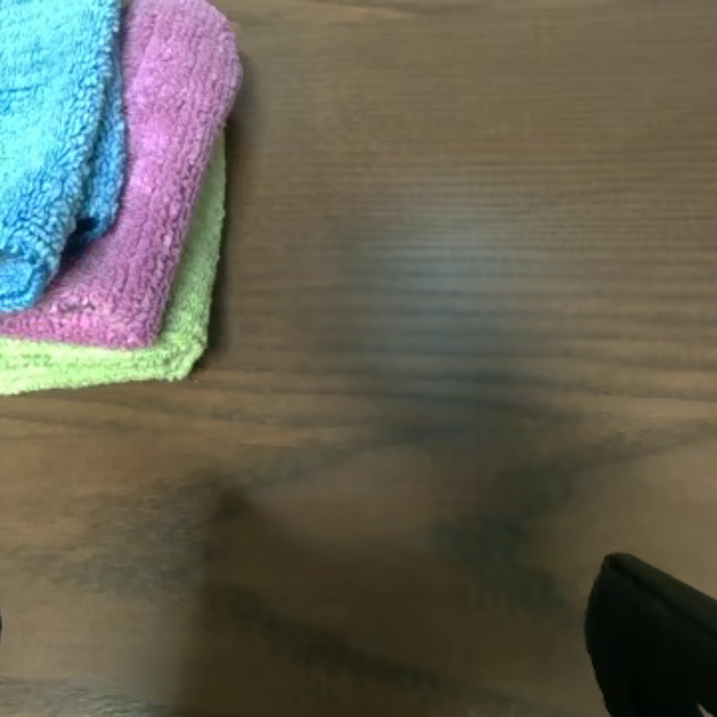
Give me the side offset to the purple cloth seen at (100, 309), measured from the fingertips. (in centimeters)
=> To be in line with the purple cloth seen at (100, 309), the fingertips should slide 4.7 cm left.
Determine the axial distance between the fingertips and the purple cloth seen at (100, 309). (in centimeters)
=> The along-axis distance from the fingertips to the purple cloth seen at (100, 309) works out to 8.7 cm.
